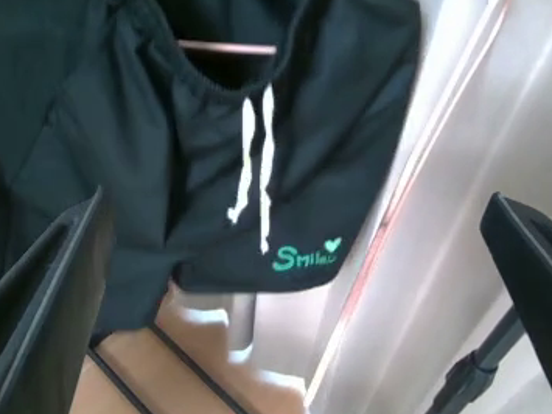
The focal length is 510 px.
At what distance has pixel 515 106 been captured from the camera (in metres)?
0.558

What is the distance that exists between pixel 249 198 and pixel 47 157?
0.207 m

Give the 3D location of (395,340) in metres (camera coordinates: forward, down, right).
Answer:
(0.970, 0.259, 0.232)

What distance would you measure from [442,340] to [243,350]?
2.187 ft

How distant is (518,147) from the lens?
57.9 cm

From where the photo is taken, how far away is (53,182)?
468 mm

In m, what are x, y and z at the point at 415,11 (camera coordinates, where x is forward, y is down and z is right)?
(0.532, -0.200, 0.144)

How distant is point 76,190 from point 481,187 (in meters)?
0.496

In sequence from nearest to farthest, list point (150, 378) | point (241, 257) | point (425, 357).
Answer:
point (241, 257) → point (425, 357) → point (150, 378)

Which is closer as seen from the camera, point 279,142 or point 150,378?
point 279,142

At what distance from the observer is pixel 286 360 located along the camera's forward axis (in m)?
1.236

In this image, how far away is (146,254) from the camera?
552mm

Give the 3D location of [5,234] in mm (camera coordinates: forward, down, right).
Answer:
(492, 27, -270)

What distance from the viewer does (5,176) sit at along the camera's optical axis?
1.497 feet

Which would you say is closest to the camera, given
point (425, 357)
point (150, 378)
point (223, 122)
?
point (223, 122)

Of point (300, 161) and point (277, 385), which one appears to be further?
point (277, 385)

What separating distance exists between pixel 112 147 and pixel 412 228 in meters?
0.464

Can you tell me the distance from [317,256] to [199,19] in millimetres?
362

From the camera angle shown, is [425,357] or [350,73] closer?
[350,73]

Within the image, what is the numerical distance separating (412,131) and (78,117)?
388mm

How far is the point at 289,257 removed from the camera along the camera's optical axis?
0.683 metres

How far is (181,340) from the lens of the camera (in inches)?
53.85

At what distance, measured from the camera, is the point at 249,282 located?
70.8 cm
